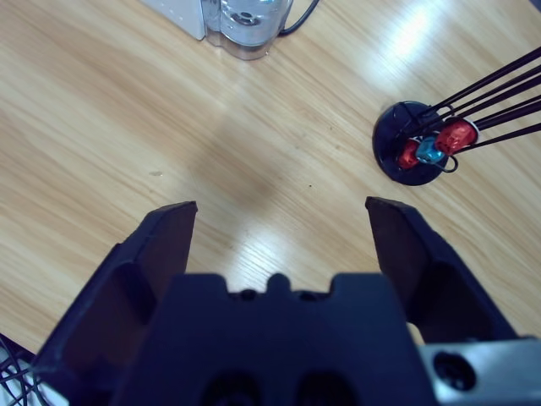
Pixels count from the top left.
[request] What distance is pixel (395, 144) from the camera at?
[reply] Depth: 320 mm.
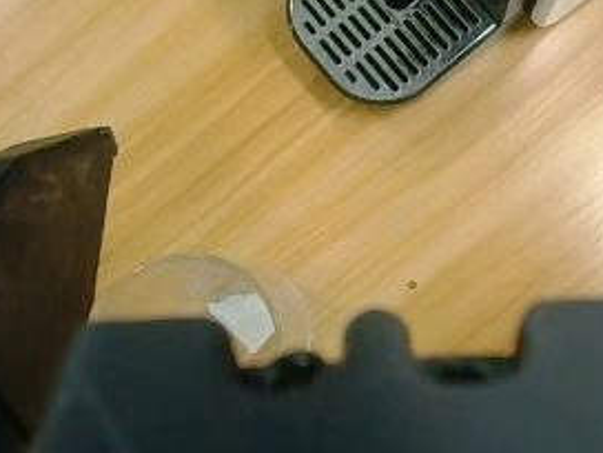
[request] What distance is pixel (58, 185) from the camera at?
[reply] Depth: 106 mm.
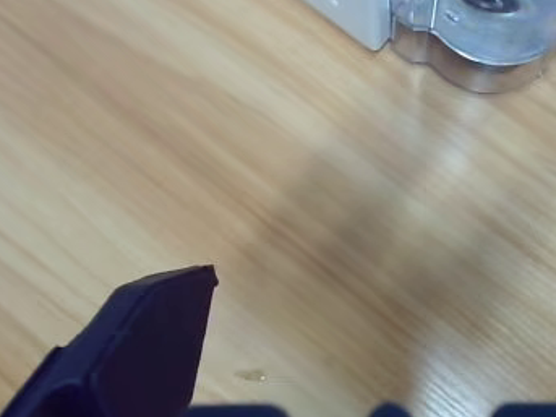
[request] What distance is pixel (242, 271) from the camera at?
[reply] Depth: 228 mm.
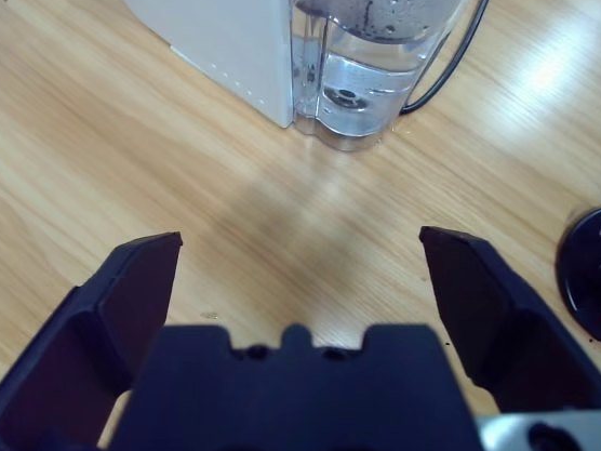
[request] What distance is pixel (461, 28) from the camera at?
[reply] Depth: 289 mm.
